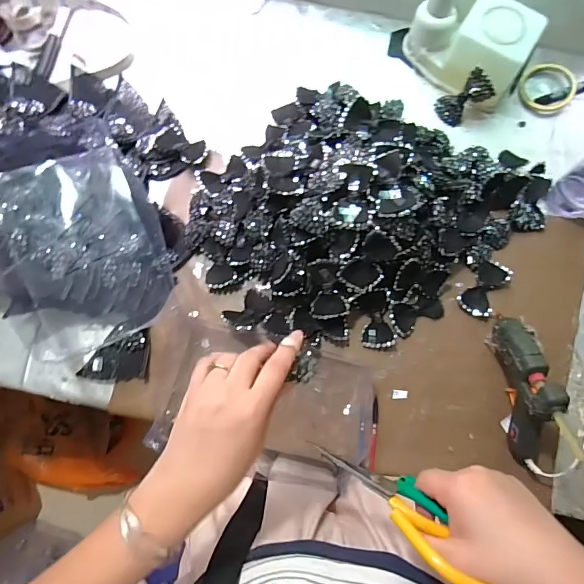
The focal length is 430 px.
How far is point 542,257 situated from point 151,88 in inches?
28.69

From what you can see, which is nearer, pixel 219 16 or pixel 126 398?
pixel 126 398

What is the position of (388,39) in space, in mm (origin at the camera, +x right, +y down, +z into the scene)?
(178, -463, 790)

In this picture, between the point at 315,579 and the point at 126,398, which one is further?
the point at 126,398

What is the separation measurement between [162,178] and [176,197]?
0.140ft

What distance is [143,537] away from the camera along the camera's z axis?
29.8cm

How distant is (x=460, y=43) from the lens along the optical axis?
0.678m

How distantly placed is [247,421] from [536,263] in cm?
60.2

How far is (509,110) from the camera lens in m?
0.758

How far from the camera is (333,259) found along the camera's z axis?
61.6 cm

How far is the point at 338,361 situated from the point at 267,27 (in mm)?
611

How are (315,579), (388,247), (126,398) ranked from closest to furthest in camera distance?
1. (315,579)
2. (388,247)
3. (126,398)

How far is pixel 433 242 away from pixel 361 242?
0.121 metres

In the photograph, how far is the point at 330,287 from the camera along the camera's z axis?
0.630 metres

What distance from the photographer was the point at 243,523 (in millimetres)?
435

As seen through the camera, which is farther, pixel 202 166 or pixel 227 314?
pixel 202 166

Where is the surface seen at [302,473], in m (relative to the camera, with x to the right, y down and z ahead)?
(0.016, 0.271, 0.628)

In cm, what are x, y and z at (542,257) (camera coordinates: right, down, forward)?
(42.0, -5.8, 70.3)

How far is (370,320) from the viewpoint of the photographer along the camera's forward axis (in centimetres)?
67.2

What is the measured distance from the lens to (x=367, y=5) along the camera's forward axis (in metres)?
0.806

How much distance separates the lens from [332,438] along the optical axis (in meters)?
0.649

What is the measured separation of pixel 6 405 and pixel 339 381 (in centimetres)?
102.3

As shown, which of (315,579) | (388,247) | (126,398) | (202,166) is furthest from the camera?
(202,166)
